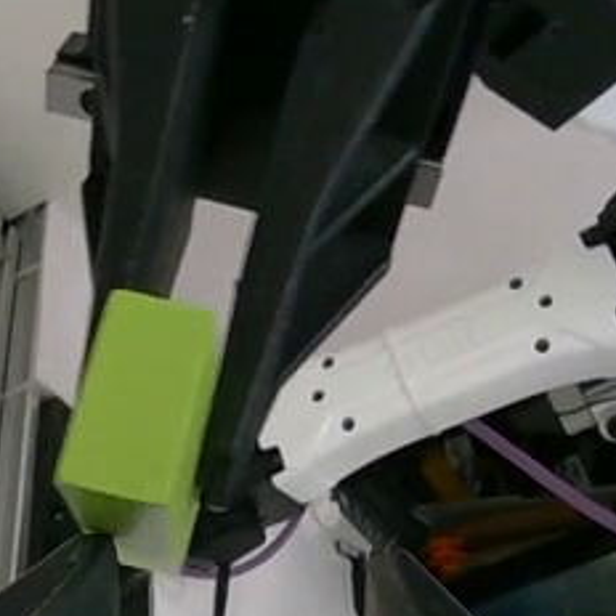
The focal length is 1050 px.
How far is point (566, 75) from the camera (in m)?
0.28
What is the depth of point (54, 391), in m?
0.66
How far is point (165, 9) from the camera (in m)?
0.15
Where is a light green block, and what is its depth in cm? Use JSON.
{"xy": [144, 410], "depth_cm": 12.4}
